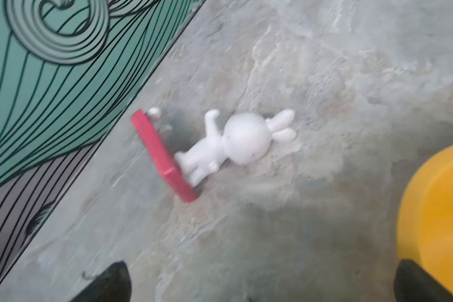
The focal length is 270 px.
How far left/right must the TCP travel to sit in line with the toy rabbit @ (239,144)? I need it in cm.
left 1.6 centimeters

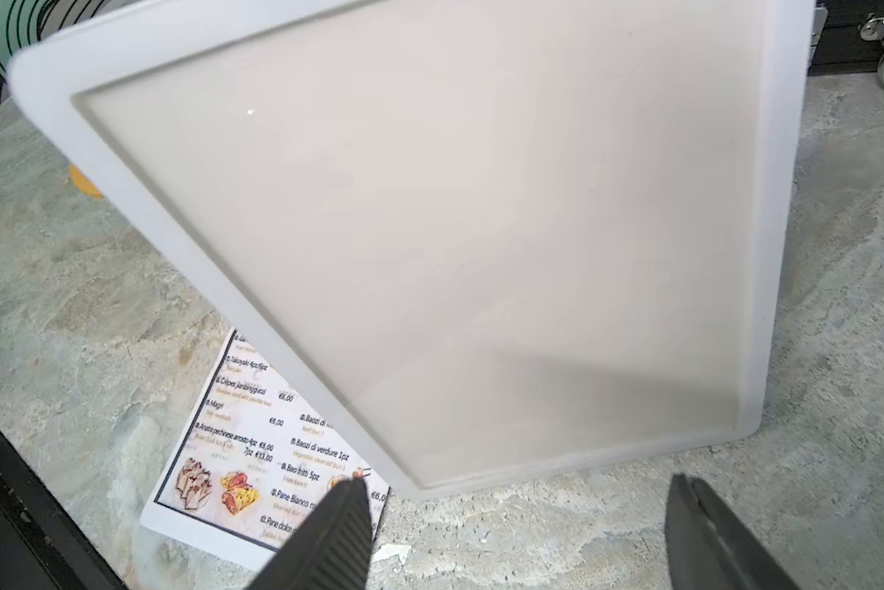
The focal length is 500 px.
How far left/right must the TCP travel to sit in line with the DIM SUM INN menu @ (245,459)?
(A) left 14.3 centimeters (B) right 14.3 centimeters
A

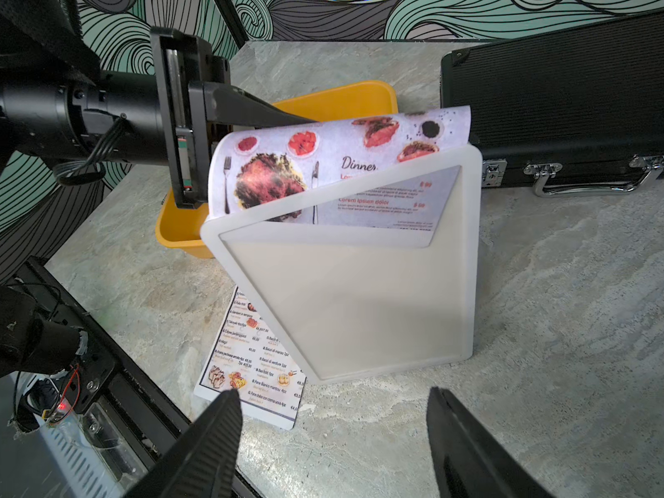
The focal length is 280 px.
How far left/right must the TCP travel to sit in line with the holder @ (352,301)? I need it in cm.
right 1.9 centimeters

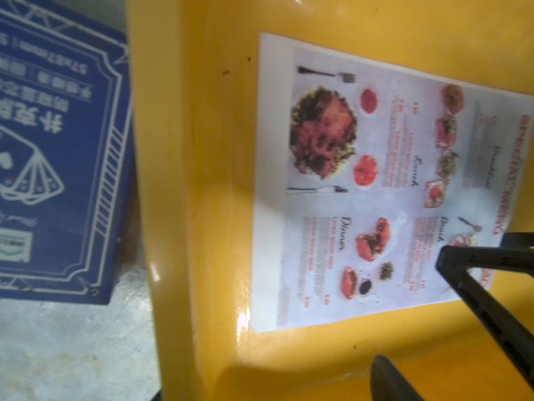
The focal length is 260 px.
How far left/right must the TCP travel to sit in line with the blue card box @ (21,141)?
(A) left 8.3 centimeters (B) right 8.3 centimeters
A

